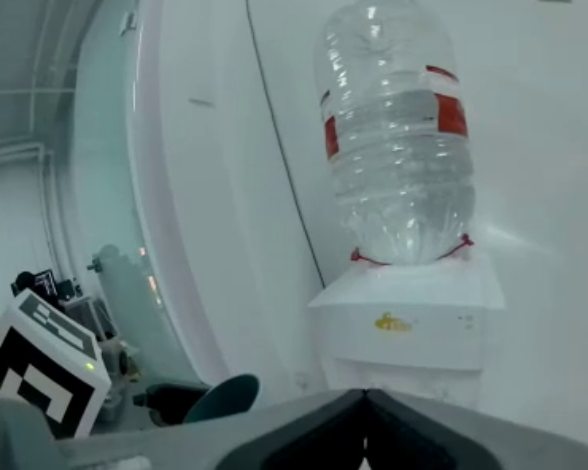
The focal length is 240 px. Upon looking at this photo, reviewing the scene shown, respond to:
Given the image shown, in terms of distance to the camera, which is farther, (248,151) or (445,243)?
(248,151)

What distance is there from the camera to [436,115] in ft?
0.90

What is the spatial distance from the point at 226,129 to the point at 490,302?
2.944ft

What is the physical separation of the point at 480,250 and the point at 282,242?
22.14 inches

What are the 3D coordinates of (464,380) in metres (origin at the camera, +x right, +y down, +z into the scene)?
(0.252, 0.225, 0.263)

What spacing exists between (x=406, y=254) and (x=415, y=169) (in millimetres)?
141

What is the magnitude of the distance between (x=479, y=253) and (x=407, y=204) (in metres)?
0.26

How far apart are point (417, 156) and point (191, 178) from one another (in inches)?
26.73

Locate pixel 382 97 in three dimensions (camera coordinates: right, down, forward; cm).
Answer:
(11.2, -19.7, 30.2)

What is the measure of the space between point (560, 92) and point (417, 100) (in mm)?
393

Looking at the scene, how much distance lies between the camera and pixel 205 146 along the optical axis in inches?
31.73

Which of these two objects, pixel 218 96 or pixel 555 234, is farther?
pixel 218 96

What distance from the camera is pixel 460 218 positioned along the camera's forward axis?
30.7 centimetres

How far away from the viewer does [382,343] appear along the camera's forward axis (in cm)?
31.0

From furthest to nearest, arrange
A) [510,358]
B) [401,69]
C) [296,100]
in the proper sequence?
1. [296,100]
2. [510,358]
3. [401,69]

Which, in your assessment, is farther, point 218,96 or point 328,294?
point 218,96

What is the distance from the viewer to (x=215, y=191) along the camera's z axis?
2.683ft

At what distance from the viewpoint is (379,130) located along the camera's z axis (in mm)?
311

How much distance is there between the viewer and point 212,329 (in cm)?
75.0

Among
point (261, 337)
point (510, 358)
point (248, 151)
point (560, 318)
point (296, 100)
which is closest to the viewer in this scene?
point (560, 318)

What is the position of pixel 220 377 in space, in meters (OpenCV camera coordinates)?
(-0.268, 0.457, 0.735)

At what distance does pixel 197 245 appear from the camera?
0.76 meters

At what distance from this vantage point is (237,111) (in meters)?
0.79
